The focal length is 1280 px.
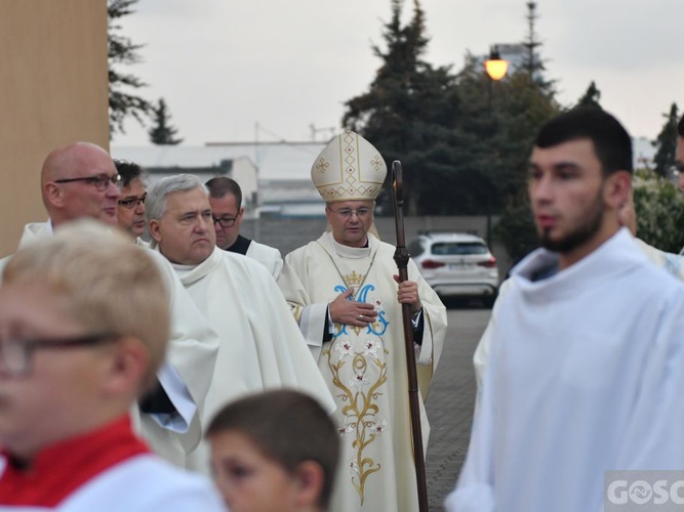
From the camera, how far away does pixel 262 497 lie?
2.57 metres

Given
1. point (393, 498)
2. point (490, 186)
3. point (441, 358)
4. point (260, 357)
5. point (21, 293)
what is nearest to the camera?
point (21, 293)

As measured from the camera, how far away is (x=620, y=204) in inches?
125

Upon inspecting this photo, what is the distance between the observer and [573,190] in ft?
10.1

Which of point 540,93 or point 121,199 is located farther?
point 540,93

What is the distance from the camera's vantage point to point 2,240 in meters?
7.21

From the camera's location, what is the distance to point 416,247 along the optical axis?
29.6 meters

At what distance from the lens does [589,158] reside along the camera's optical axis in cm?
312

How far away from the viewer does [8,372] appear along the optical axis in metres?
1.87

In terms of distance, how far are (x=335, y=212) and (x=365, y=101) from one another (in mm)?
42278

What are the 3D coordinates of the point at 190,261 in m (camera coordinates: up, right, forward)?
(-0.03, -0.71, 6.00)

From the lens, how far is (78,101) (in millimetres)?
8267

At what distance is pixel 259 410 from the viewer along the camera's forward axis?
2.63 m

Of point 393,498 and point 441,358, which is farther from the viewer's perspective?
point 441,358

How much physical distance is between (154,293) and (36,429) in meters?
0.27

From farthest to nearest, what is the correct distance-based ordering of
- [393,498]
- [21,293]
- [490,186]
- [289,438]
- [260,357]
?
[490,186] > [393,498] > [260,357] > [289,438] > [21,293]

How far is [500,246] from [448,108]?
9601 mm

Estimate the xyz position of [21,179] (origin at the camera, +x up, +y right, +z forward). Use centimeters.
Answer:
(45, -187, 745)

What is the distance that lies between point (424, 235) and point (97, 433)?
1153 inches

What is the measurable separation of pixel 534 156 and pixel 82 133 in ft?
18.3

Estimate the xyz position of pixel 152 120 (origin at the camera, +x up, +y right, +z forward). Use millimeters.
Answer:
(3286, -4588, 30884)

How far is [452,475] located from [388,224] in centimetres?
3282

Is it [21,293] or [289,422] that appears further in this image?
[289,422]
